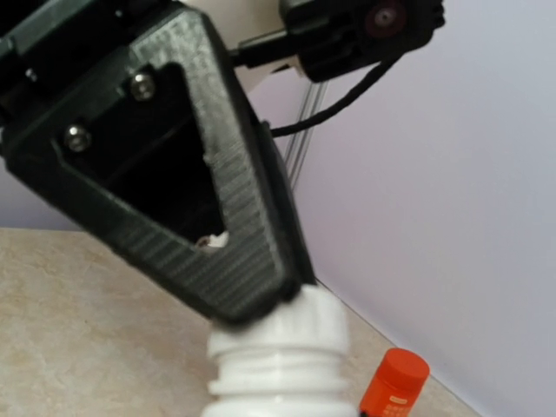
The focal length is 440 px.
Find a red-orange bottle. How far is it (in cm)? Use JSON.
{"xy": [395, 383], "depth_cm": 42.3}
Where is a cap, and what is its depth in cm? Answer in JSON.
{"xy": [320, 314], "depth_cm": 8.3}
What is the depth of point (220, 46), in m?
0.108
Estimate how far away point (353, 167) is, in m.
0.852
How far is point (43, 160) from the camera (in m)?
0.100
